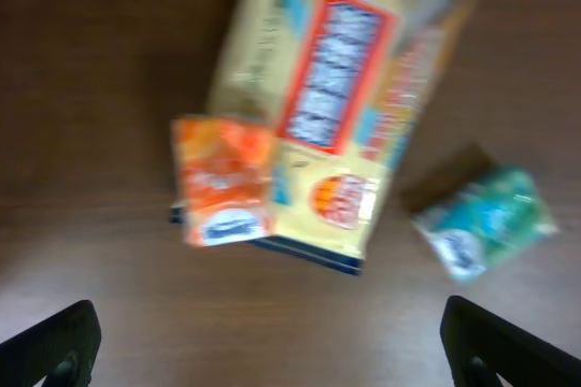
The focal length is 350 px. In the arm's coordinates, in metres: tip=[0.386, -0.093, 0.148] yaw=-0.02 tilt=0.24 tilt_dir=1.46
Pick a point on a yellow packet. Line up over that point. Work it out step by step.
Yellow packet: at (342, 128)
Where the gripper would land: (267, 210)
Offset right in the image ≈ 0.045 m
Offset up in the image ≈ 0.048 m
Image right, in the arm's axes = (cos(yaw), sin(yaw)) = (cos(-0.02), sin(-0.02)) = (1.000, -0.020)
Image up, in the arm's axes = (-sin(yaw), cos(yaw)) = (0.020, 1.000)
Move = offset right × image right + offset up × image up = 0.045 × (1.000, -0.020) + 0.048 × (0.020, 1.000) = (0.046, 0.047) m
New position = tip + move = (0.386, -0.093) + (0.046, 0.047) = (0.432, -0.046) m
Distance to move = √(0.046² + 0.047²) = 0.066 m
Lined up to begin with (within 0.02 m)? 0.066 ≥ 0.02, so no
